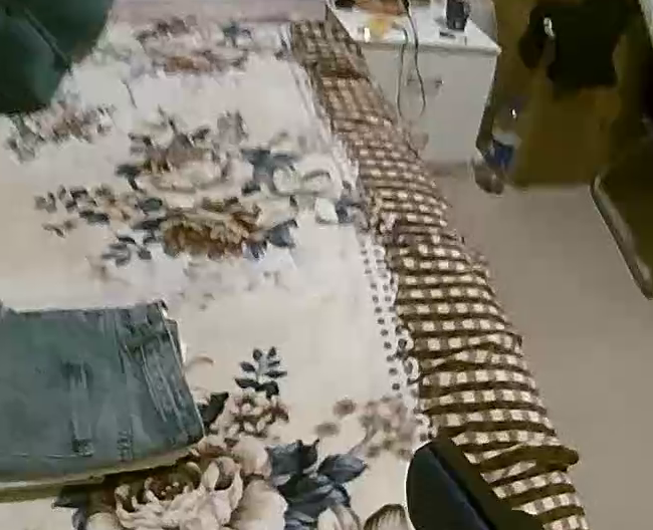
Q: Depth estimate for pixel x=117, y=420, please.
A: Roughly 60 centimetres.
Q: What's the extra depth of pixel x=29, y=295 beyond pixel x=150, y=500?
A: 18 centimetres farther.
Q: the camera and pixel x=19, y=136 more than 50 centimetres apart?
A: yes
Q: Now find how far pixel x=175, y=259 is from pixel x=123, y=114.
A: Roughly 45 centimetres in a straight line.
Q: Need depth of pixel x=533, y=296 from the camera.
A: I'd say 177 centimetres.
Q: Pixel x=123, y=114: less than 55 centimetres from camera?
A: no
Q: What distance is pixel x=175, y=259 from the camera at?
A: The camera is 88 centimetres from pixel x=175, y=259.
